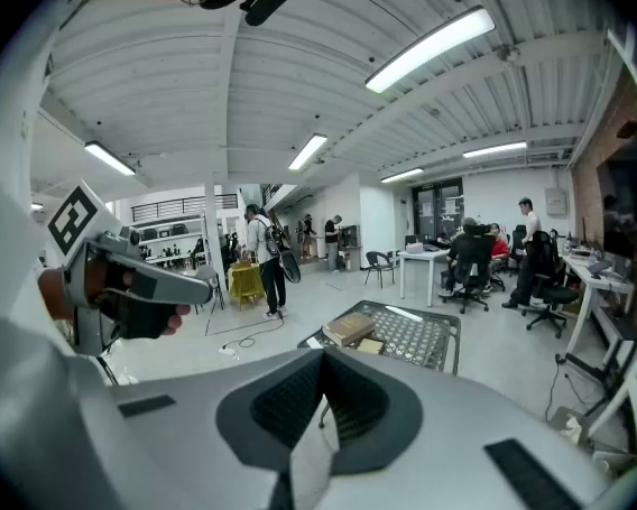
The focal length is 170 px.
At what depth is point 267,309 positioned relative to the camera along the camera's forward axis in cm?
261.7

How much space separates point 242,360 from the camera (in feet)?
4.71

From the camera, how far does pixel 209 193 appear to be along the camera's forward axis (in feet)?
11.63

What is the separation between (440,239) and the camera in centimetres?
282.7

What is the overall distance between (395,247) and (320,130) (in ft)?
13.08

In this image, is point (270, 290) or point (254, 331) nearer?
point (254, 331)

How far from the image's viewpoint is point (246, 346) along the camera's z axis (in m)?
1.65

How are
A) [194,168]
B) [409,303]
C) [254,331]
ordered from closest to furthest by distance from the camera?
1. [254,331]
2. [409,303]
3. [194,168]

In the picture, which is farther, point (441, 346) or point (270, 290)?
point (270, 290)

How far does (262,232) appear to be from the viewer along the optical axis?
7.491 ft

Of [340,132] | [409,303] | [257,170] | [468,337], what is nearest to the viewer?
[468,337]

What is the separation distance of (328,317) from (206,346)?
1.58 meters

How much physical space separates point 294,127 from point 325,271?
3.59 meters

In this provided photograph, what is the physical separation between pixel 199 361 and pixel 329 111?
352.2cm

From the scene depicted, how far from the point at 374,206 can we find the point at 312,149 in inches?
110.24

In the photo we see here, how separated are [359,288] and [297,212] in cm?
502.4

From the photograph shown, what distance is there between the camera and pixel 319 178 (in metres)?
4.76

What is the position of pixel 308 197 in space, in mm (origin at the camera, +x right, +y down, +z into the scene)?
(-376, -2236, 6440)

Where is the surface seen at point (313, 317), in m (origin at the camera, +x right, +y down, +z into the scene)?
(-0.073, 0.876, 2.258)

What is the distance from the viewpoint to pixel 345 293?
3077 millimetres

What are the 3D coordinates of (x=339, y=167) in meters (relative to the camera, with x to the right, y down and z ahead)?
(0.522, -2.262, 4.093)

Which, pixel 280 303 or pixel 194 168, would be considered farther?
pixel 194 168

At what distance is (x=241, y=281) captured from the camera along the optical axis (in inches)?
103.38
